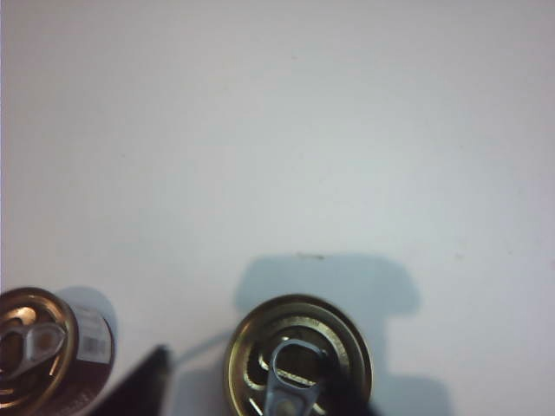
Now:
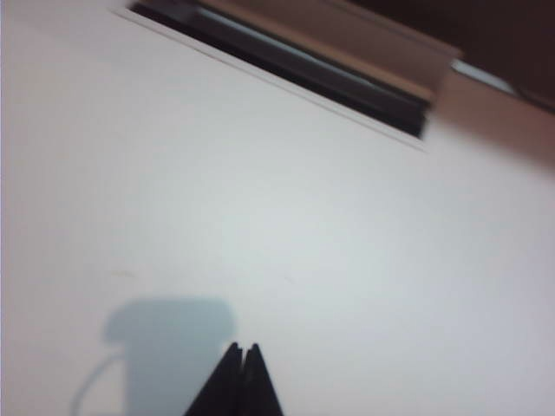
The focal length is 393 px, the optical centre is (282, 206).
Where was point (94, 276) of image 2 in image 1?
[255, 246]
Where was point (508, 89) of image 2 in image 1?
out of view
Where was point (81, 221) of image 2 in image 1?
[238, 168]
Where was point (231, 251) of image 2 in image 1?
[462, 216]
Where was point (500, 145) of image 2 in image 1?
out of view
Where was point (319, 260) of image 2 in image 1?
out of view
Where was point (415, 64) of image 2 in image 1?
out of view
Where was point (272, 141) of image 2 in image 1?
[523, 35]
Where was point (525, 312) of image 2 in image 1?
out of view
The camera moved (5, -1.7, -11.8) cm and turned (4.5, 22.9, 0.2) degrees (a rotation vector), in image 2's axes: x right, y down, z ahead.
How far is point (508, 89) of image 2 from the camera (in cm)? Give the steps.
Same point in image 1: out of view, so can't triangulate
Estimated depth ≈ 51.5 cm
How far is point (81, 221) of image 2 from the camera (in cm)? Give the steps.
Same point in image 1: (238, 168)
Lens distortion: small
Without the rotation = (238, 168) rotated by (-4.5, -22.9, -0.2) degrees = (62, 197)
Parallax in y = 197 - 221 = -24 px
Pixels from centre = 197 - 206 = -9 px
Depth = (focal length · move down - pixels from centre · move ahead) / parallax = (393 · (-1.7) - (-9) · (-11.8)) / (-24) = (-668.1 - 106.2) / (-24) = -774.3 / (-24) = 32.3 cm
